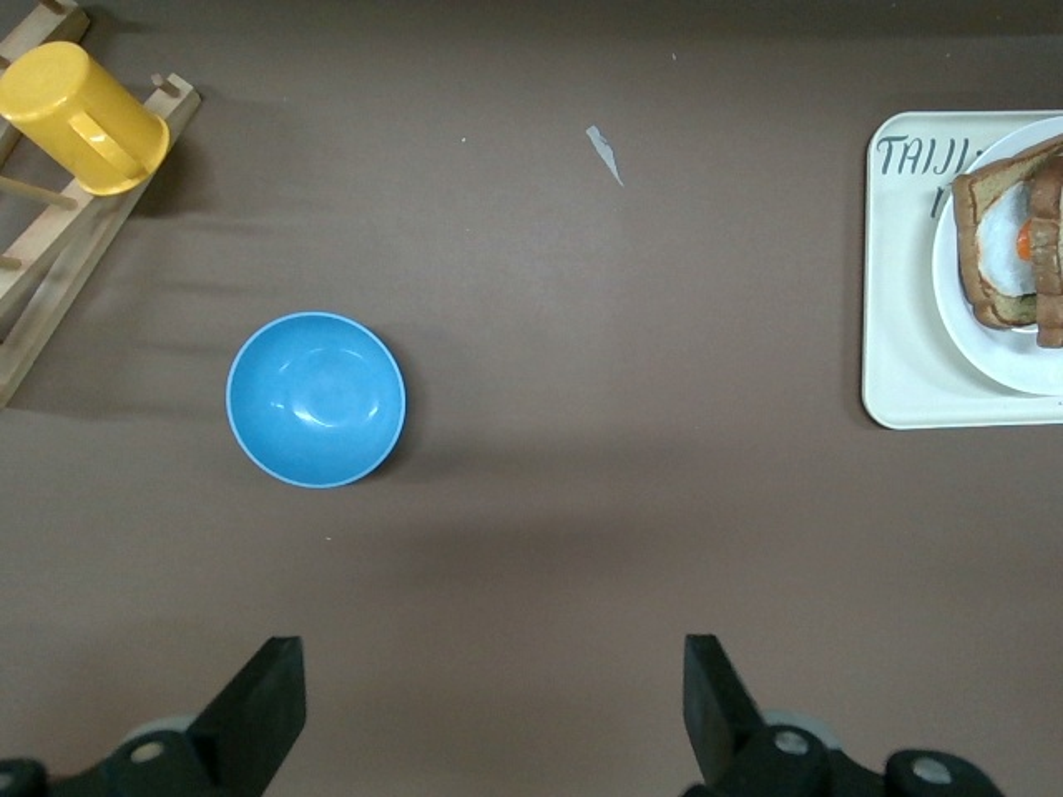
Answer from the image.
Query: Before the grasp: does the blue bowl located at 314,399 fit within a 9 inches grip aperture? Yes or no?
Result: Yes.
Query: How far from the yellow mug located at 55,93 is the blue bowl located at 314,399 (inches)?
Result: 10.1
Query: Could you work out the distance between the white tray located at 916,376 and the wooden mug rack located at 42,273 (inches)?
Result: 28.8
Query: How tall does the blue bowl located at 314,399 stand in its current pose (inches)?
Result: 1.7
